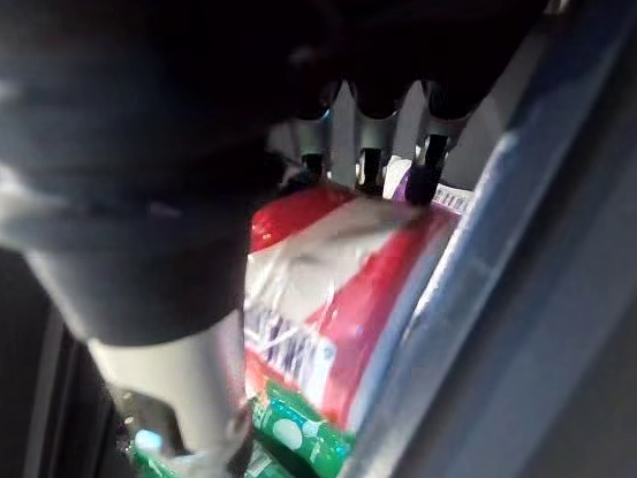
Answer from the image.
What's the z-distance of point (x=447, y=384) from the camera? 3.0 inches
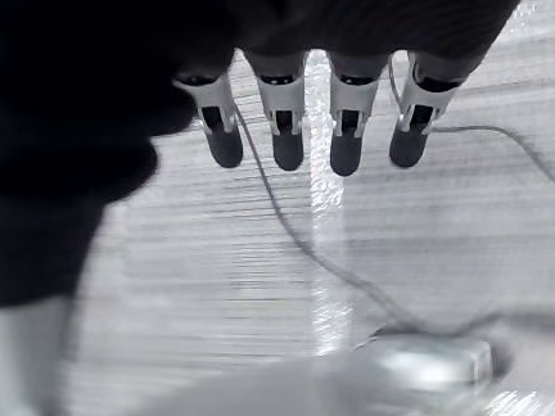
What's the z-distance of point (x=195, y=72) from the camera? 2.6 inches
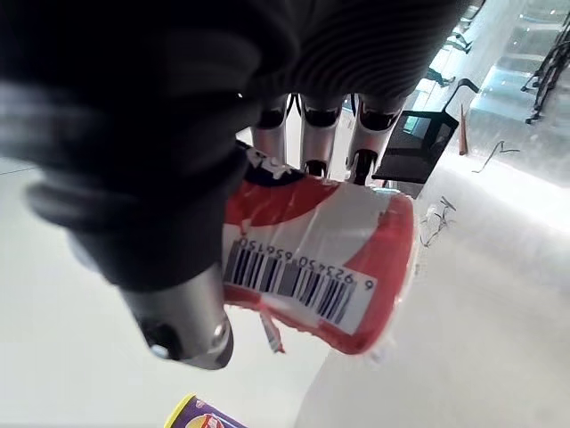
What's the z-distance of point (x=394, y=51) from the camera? 2.8 inches
